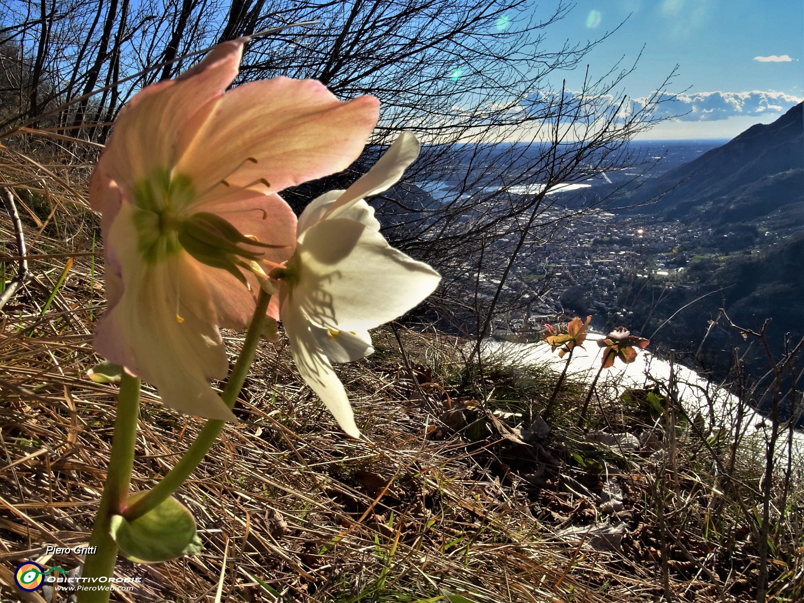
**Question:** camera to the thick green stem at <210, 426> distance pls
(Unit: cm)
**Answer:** 13.5 cm

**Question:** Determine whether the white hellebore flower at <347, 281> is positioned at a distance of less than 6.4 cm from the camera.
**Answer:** no

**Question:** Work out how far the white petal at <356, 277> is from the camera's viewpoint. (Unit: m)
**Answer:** 0.153 m

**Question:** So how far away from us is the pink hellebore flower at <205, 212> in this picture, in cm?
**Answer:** 14.6 cm

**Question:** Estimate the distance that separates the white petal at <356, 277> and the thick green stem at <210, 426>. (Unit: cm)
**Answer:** 4.3 cm

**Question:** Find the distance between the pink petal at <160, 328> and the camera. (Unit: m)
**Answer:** 0.140 m

